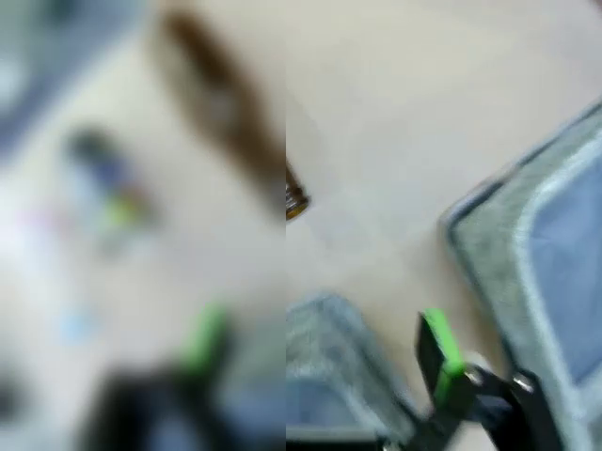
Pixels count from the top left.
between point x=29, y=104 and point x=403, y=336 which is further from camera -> point x=29, y=104
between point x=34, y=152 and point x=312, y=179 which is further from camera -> point x=34, y=152
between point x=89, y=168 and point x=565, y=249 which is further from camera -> point x=89, y=168
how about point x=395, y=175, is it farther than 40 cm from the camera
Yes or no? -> no
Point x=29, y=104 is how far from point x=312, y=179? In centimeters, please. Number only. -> 39.3
